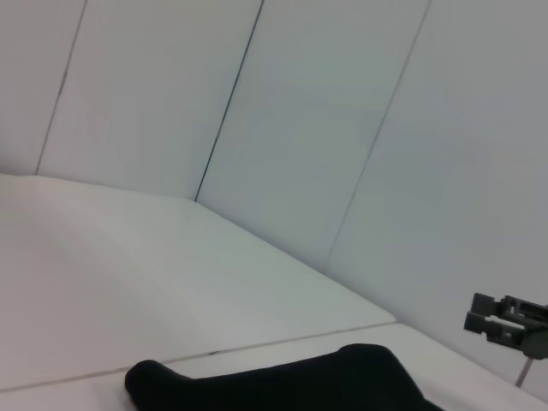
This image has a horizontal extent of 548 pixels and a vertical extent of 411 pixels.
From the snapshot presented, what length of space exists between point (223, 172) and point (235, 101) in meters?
0.16

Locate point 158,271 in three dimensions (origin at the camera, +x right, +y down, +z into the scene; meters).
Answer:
(-0.145, 0.084, 0.692)

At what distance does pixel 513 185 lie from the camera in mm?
821

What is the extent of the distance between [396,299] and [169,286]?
440mm

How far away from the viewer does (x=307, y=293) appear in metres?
0.85

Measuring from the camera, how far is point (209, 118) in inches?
45.42

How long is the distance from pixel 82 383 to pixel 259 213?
0.73 m

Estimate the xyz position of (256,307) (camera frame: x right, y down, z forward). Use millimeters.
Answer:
(-16, 132, 696)

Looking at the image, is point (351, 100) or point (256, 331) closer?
point (256, 331)

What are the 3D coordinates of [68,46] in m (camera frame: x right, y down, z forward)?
(-0.337, -0.275, 0.891)

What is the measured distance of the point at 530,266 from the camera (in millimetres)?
797

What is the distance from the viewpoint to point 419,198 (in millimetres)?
907

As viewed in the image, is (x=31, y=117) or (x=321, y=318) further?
(x=31, y=117)

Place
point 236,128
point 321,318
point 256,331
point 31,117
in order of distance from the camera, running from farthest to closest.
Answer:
point 236,128
point 31,117
point 321,318
point 256,331

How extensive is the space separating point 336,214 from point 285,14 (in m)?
0.45

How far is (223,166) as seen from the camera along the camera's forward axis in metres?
1.17

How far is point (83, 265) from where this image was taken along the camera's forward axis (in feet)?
2.04

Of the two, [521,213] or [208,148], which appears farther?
[208,148]

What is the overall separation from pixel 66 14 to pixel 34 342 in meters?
0.63

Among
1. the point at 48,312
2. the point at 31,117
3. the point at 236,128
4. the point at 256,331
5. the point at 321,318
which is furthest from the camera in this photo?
the point at 236,128

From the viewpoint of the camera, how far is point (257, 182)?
43.93 inches

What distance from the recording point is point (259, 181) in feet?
3.65

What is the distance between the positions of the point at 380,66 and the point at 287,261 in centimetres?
40.4
